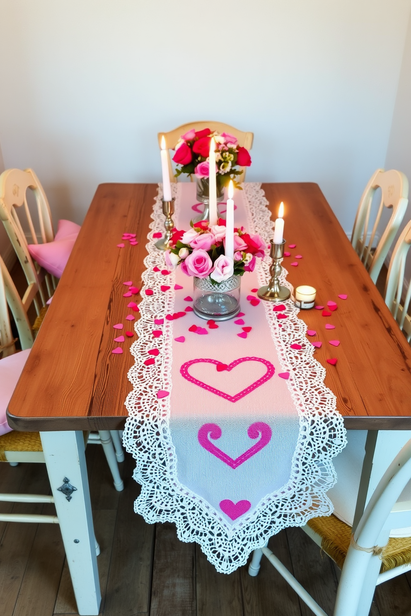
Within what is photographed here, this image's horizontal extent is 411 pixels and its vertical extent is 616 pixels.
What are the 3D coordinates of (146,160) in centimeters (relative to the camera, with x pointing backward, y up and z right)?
(-312, 88, -35)

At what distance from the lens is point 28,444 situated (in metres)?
1.34

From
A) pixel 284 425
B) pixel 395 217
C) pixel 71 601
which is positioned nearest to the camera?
pixel 284 425

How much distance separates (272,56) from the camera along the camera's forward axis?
284 centimetres

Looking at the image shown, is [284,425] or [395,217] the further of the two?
[395,217]

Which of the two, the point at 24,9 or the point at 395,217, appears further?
the point at 24,9

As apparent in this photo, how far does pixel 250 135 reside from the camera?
246cm

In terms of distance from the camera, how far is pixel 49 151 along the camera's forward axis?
121 inches

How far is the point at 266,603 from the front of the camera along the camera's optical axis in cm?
146

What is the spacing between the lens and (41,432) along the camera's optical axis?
109 cm

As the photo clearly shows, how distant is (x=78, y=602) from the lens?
139 centimetres

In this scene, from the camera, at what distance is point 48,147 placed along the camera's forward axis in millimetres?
3068

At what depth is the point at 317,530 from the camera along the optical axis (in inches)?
46.4

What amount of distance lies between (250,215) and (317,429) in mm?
1150

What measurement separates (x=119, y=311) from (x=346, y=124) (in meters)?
2.22

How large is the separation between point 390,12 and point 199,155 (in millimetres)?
1694

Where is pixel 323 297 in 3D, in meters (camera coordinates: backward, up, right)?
(-1.45, 0.03, 0.33)

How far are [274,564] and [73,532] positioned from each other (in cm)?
54

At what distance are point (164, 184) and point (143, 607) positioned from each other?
1.22 meters

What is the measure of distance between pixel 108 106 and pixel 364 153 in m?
1.52

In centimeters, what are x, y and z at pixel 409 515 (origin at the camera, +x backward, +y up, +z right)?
(-95, -38, 37)

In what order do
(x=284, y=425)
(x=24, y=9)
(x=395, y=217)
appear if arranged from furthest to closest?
1. (x=24, y=9)
2. (x=395, y=217)
3. (x=284, y=425)

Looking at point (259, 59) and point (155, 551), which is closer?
point (155, 551)
